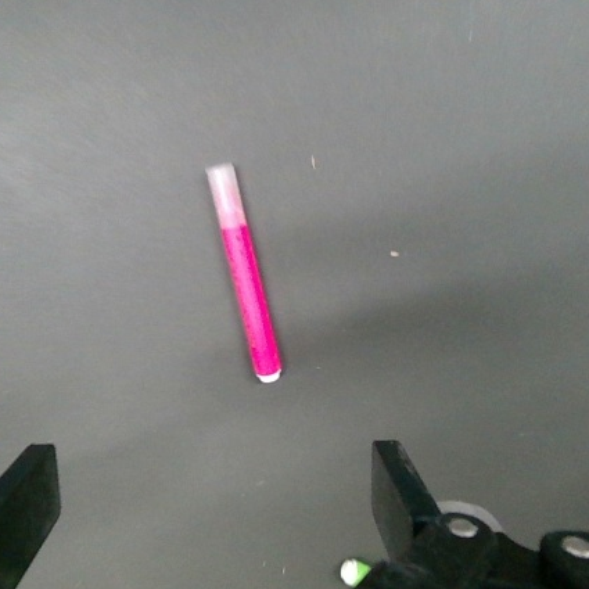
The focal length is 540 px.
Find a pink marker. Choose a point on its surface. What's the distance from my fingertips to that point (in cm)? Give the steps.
Where the fingertips would meet: at (217, 477), depth ≈ 16.4 cm
Pink marker: at (223, 182), depth ≈ 31.1 cm
Ahead = object depth - fingertip depth = 31.1 - 16.4 = 14.7 cm
Right of the fingertips ≈ -0.5 cm
Down from the fingertips ≈ -11.6 cm
Total distance = sqrt(ahead^2 + right^2 + down^2) = sqrt(14.7^2 + (-0.5)^2 + (-11.6)^2) = 18.7 cm
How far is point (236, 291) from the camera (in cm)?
32.7
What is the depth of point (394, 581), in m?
0.083
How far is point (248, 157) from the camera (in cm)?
31.3
